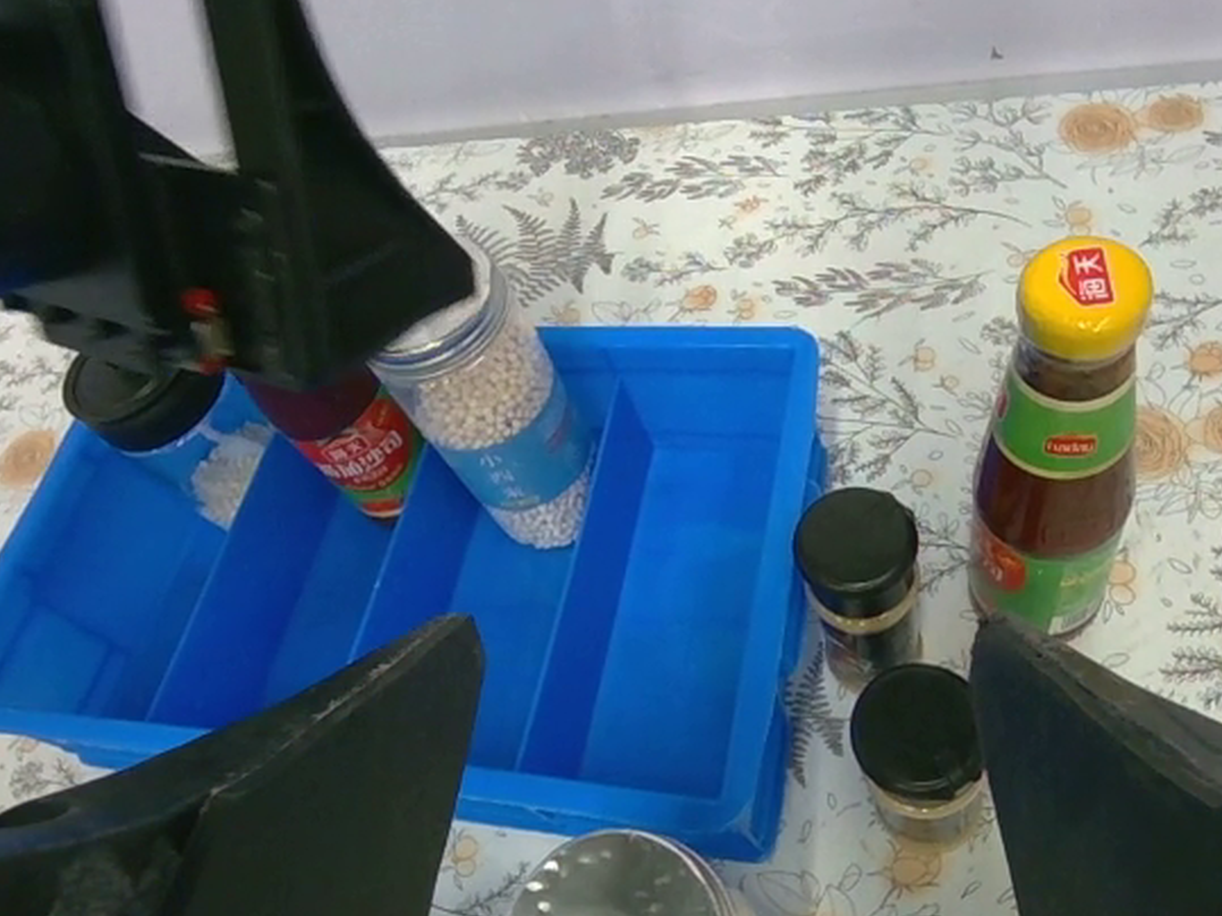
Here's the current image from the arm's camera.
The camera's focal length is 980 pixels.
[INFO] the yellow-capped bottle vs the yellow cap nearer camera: the yellow cap
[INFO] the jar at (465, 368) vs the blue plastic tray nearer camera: the jar
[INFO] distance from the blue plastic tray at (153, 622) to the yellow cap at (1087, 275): 46.4 centimetres
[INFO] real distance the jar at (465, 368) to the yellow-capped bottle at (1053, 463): 20.0 centimetres
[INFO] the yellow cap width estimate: 3.2 centimetres
